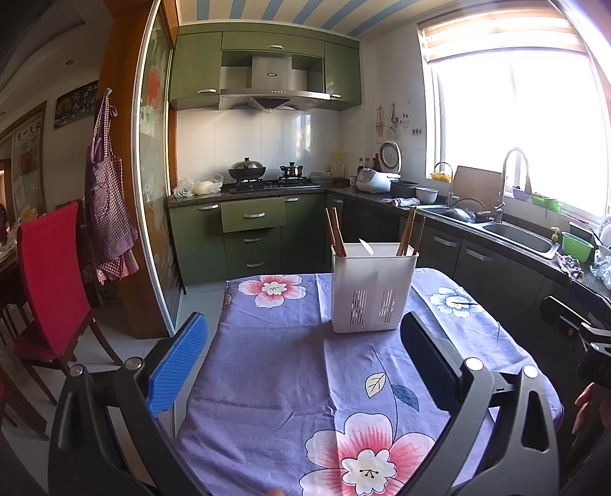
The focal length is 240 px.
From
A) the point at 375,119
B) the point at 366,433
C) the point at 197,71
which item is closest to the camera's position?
the point at 366,433

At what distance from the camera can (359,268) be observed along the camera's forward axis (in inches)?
14.10

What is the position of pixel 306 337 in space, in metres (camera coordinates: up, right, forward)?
(-0.159, 0.005, 0.407)

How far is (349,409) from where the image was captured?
259mm

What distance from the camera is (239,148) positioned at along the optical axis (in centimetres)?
205.7

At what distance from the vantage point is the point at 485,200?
105.4cm

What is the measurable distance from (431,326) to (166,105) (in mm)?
2113

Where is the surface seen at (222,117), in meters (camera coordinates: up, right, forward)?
(1.260, -0.767, 1.886)

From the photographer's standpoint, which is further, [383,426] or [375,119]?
[375,119]

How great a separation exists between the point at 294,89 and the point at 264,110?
44.0 cm

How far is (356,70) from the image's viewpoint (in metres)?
1.769

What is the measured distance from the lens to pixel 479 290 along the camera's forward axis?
2.418 ft

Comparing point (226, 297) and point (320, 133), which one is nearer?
point (226, 297)

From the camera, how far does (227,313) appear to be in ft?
1.549

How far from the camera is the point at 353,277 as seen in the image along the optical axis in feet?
1.197

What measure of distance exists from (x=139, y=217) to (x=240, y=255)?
0.963 m

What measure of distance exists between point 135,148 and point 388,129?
1.909 metres

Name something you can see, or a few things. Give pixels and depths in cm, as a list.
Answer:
- worktop (267,366): 33.8 cm
- white utensil holder (372,292): 37.6 cm
